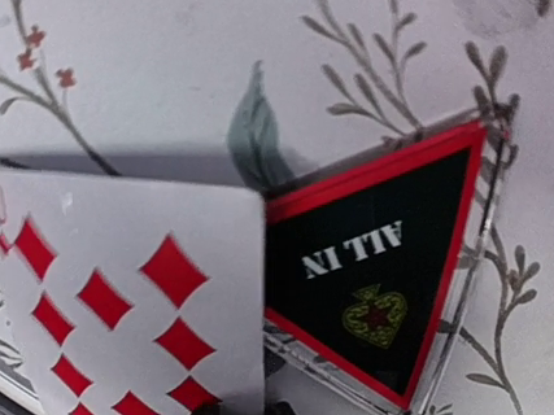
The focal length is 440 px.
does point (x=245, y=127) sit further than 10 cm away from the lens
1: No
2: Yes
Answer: 1
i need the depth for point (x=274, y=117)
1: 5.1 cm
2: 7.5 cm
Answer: 2
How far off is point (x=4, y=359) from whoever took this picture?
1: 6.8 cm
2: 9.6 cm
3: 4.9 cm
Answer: 2
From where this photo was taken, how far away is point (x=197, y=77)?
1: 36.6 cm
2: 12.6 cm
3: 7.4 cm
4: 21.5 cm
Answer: 3
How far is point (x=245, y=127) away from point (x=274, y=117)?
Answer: 0.5 cm
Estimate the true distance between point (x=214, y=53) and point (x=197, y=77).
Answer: 0.5 cm
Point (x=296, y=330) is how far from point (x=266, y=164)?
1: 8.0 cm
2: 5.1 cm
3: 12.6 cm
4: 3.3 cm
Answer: 4
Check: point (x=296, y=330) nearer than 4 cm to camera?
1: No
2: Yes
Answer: 1
